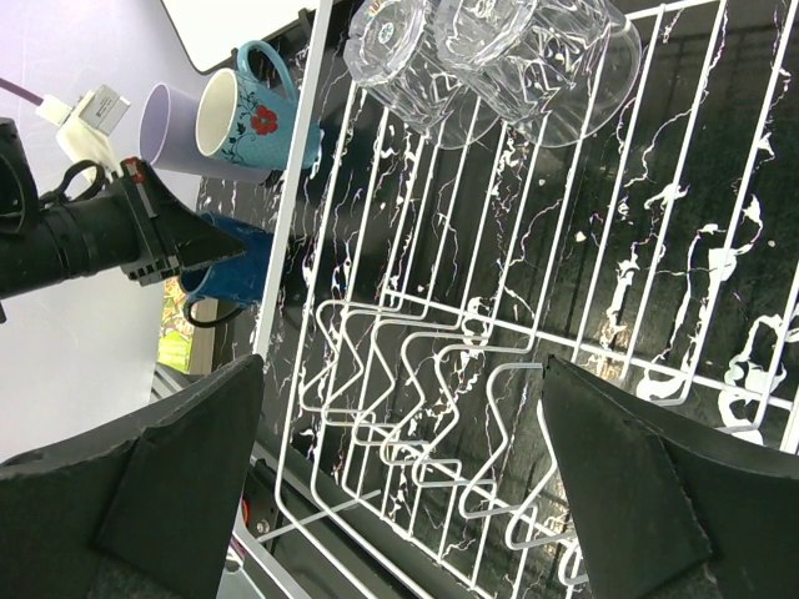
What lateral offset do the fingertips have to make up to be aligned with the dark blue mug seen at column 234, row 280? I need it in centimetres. It comes to 17.0 centimetres left.
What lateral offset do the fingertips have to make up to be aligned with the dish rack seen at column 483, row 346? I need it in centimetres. It comes to 5.8 centimetres right.
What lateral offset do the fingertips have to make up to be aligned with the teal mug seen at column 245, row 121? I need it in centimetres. It comes to 13.9 centimetres left.
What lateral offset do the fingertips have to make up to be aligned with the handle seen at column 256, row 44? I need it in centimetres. It comes to 13.9 centimetres left.
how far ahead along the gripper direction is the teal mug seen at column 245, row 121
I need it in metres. 0.325 metres.
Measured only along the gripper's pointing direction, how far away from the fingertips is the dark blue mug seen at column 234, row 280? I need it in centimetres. 25.7 centimetres or so.
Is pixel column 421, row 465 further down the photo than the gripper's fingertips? Yes.
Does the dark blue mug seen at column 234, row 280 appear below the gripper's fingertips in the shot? No.
